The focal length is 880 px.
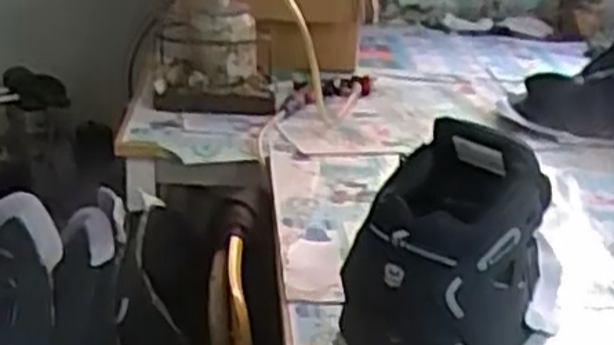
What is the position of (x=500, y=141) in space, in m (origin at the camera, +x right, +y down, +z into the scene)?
(0.160, -0.026, 0.726)

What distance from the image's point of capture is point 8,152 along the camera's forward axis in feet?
5.791

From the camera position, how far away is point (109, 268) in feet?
3.054

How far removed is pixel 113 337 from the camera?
0.901 metres

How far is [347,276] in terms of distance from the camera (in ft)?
2.515

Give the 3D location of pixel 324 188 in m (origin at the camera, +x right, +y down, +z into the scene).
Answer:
(0.024, 0.021, 1.142)

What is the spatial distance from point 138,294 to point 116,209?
0.118 meters

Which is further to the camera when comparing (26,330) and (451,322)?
(26,330)

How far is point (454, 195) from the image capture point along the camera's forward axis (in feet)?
2.363

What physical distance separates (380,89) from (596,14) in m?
0.962

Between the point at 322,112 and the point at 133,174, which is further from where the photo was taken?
the point at 322,112

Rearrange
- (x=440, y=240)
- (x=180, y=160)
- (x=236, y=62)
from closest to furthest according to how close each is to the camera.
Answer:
1. (x=440, y=240)
2. (x=180, y=160)
3. (x=236, y=62)

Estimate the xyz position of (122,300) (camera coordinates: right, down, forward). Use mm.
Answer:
(-188, 131, 904)

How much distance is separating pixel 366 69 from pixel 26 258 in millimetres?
851

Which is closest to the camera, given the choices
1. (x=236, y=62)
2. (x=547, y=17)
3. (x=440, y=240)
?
(x=440, y=240)

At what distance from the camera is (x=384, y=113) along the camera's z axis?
4.678 ft

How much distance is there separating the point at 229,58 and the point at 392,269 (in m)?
0.687

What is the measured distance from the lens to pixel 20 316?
2.957 feet

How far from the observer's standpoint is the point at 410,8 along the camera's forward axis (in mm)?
2139

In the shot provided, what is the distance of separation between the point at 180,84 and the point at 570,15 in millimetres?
1317

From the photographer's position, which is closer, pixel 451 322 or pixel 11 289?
pixel 451 322

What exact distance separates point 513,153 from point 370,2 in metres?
1.062

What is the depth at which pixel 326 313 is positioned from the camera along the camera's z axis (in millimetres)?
833
